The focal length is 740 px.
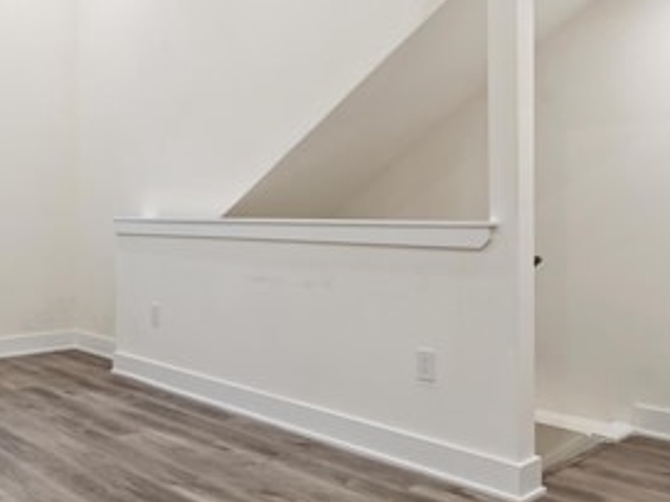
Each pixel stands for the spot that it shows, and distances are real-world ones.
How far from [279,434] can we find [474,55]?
81.7 inches

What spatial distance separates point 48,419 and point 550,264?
109 inches

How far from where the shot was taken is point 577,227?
409 cm

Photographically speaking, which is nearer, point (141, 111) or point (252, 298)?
point (252, 298)

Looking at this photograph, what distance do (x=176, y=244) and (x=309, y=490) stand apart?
188 centimetres

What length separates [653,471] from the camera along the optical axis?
3.33 meters

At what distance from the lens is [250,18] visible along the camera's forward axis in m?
4.07

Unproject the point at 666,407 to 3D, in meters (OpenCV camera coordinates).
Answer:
(1.52, 0.73, 3.83)

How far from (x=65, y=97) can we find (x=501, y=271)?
388 cm

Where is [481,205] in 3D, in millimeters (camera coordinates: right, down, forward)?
(769, -259, 4208)

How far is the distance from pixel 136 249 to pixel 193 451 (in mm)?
1691

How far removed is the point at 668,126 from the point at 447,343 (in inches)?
64.7

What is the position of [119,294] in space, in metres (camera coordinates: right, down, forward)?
(-1.43, 0.28, 4.68)

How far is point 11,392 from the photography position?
160 inches

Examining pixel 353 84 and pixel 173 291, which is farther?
pixel 173 291

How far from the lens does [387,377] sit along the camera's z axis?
3.26 meters

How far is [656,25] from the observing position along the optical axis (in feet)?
12.4

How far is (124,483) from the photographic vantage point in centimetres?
279

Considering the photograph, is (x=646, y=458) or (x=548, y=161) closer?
(x=646, y=458)

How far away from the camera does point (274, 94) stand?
13.0 feet

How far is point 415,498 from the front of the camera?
2838 millimetres
